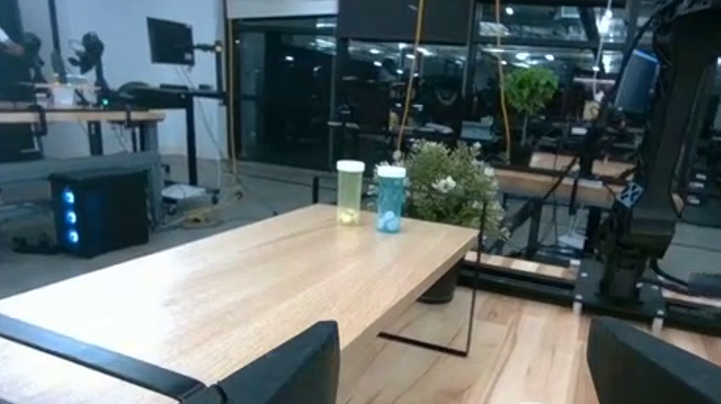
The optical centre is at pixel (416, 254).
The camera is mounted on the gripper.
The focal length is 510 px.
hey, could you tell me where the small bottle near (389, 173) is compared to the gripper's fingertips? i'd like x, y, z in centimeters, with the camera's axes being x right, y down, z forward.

-3.6, -9.6, 37.2

